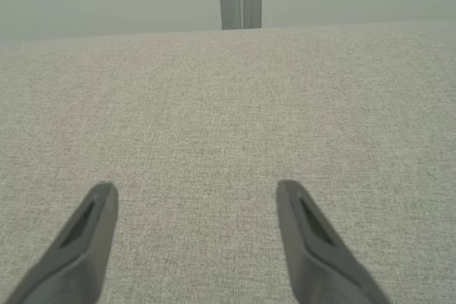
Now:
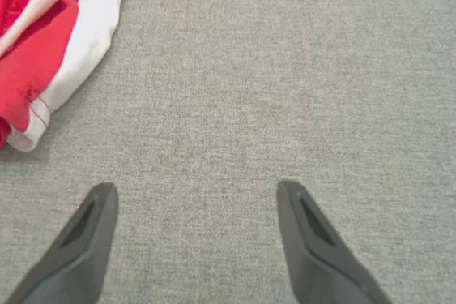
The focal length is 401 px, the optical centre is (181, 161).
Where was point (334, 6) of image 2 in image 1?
[396, 148]
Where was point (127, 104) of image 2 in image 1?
[223, 246]
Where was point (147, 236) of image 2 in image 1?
out of view
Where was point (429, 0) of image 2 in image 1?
out of view
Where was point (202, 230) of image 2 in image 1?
out of view
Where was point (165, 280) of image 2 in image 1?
out of view
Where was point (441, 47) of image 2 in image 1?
out of view
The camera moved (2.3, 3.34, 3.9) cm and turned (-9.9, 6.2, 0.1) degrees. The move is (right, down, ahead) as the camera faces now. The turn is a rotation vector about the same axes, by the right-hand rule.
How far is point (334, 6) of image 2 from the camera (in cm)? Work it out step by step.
Match in image 1: (396, 148)
Lens distortion: small
Without the rotation = (396, 148) rotated by (9.9, -6.2, -0.1) degrees = (347, 80)
Shift in y = 80 - 6 = 74 px
Pixels from centre = 80 - 161 = -81 px
Depth = (focal length * move down - pixels from centre * move ahead) / shift = (401 * 3.34 - (-81) * 3.9) / 74 = (1339.34 - (-315.9)) / 74 = 1655.24 / 74 = 22.4 cm
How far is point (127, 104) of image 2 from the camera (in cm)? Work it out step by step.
Match in image 1: (223, 246)
Lens distortion: small
Without the rotation = (223, 246) rotated by (9.9, -6.2, -0.1) degrees = (179, 175)
Shift in y = 175 - 104 = 71 px
Pixels from centre = 175 - 161 = 14 px
Depth = (focal length * move down - pixels from centre * move ahead) / shift = (401 * 3.34 - 14 * 3.9) / 71 = (1339.34 - 54.6) / 71 = 1284.74 / 71 = 18.1 cm
